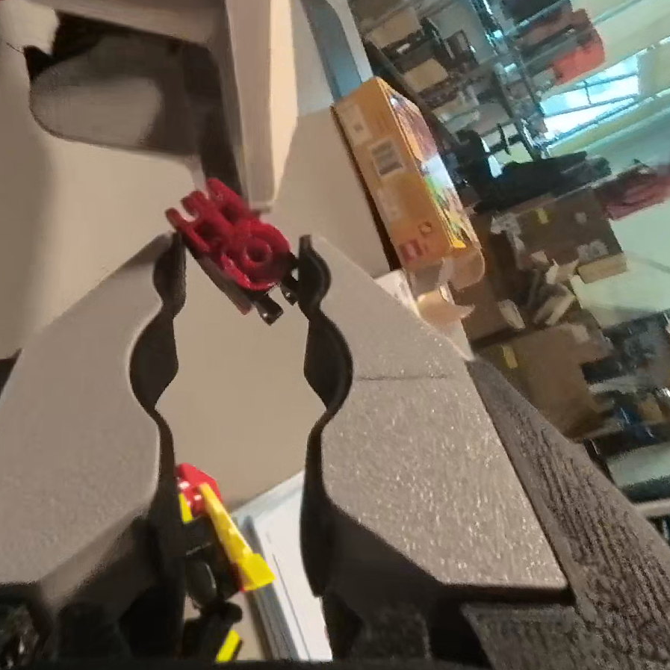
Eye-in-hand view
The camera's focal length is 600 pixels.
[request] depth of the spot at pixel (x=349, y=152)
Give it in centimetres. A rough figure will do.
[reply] 52 centimetres
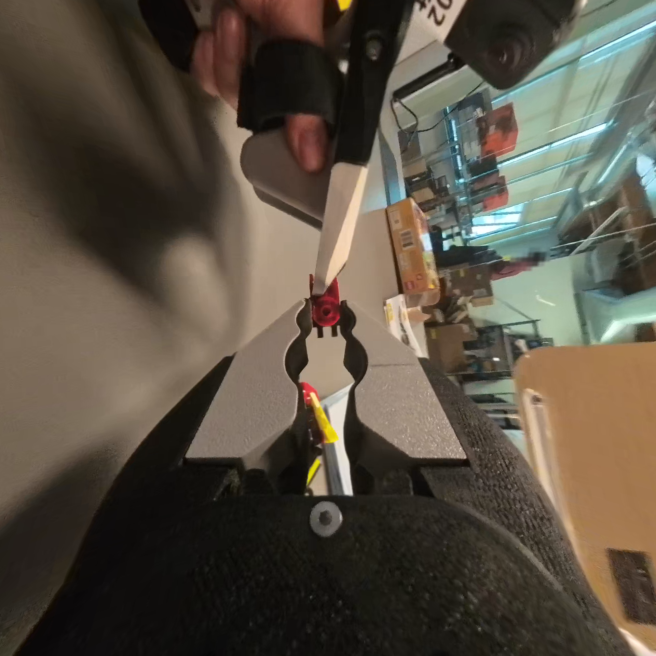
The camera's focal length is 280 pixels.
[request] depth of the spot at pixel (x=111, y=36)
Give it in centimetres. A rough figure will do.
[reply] 12 centimetres
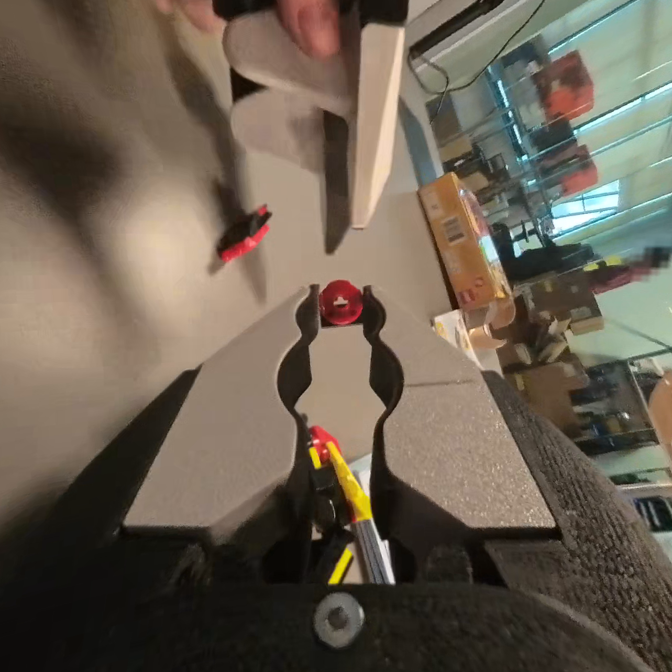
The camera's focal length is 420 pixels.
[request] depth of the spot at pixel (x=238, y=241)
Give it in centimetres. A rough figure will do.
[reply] 18 centimetres
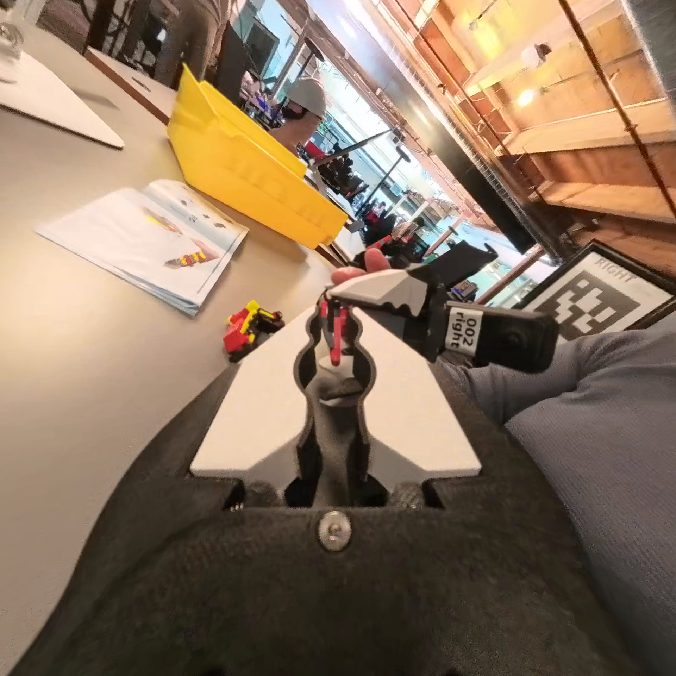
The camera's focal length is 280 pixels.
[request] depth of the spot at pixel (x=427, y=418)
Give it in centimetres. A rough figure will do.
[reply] 8 centimetres
